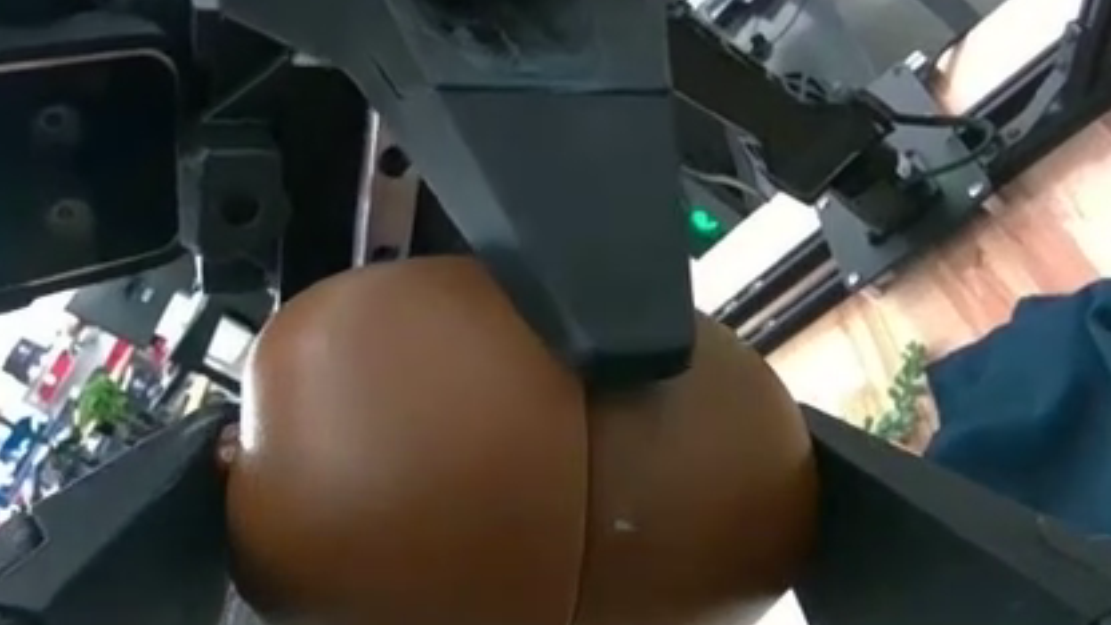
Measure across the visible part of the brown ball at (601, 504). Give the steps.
Physical size ≈ 5.9 cm
Opposite edges: (240, 438), (807, 543)
Size in pixels = sqrt((807 - 240)^2 + (543 - 438)^2) = 577 px
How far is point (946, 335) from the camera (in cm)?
61.9
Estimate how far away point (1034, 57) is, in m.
0.652
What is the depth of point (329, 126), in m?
0.152
